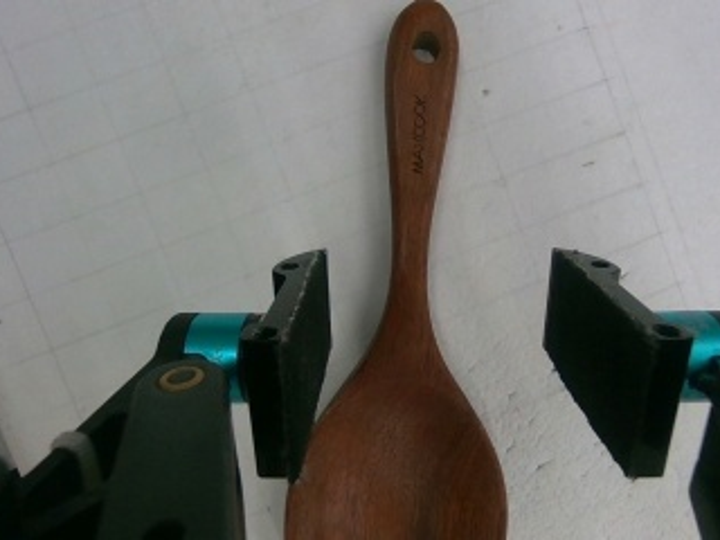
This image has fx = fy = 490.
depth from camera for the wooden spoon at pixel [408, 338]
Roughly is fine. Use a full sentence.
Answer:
The depth at the wooden spoon at pixel [408, 338] is 157mm.
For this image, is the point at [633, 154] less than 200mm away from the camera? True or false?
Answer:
true
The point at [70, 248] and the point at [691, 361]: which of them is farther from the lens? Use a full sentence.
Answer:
Of the two, the point at [70, 248] and the point at [691, 361], the farther is the point at [70, 248].
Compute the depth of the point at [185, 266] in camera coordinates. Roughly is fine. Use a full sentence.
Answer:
In camera coordinates, the point at [185, 266] has a depth of 170mm.
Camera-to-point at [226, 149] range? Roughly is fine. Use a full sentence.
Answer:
The camera sees the point at [226, 149] at a depth of 169mm.
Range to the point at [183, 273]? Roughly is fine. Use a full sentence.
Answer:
From the look of it, the point at [183, 273] is 170mm from the camera.
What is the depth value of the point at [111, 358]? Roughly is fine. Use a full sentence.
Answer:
The z-distance from the camera to the point at [111, 358] is 172mm.
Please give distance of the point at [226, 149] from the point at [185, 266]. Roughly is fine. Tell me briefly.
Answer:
Straight-line distance, the point at [226, 149] to the point at [185, 266]: 42mm.
